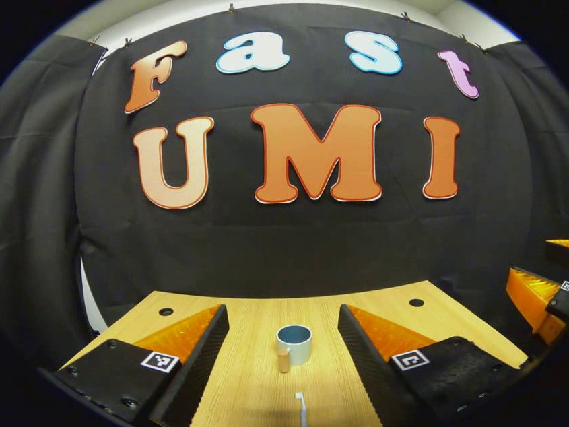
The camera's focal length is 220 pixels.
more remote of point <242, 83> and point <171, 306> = point <171, 306>
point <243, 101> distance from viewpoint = 0.552 meters
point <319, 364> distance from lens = 0.389 meters
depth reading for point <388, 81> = 0.517 meters
